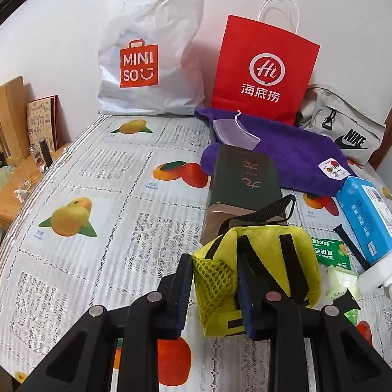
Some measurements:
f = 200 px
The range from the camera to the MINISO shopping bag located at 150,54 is 29.2 centimeters.
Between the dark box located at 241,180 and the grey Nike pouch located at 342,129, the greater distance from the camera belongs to the grey Nike pouch.
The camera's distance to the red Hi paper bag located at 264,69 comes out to 36.4 centimeters.
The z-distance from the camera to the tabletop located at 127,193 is 25.0 centimeters.
